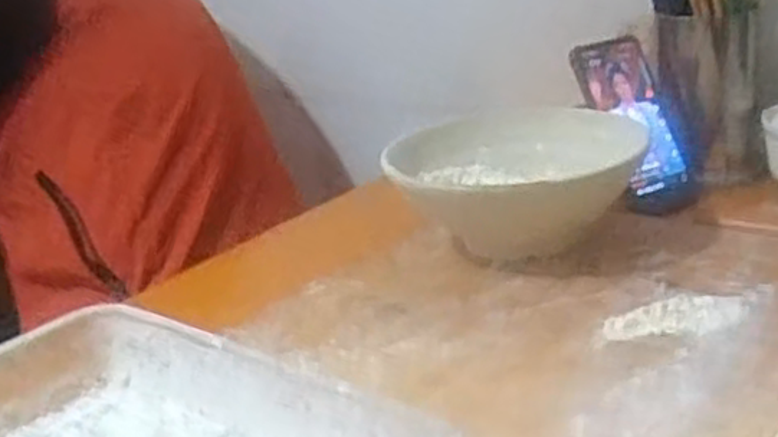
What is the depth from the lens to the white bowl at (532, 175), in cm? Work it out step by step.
Edges: (384, 175), (649, 134)
Physical size parallel to the image plane ≈ 21.5 cm
Apparent size = sqrt((649 - 384)^2 + (175 - 134)^2) = 268 px
Focal length ≈ 960 px
Depth = focal length * physical size / apparent size = 960 * 21.5 / 268 = 77.0 cm
